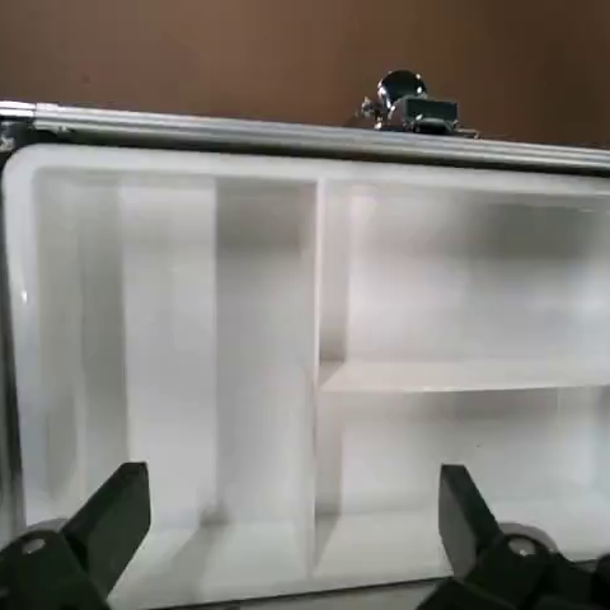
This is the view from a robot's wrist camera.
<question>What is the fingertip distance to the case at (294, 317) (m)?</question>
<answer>0.057m</answer>
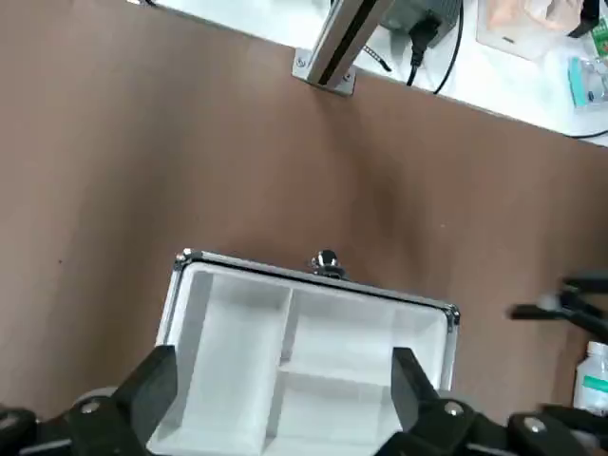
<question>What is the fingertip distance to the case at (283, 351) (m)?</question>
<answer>0.178m</answer>
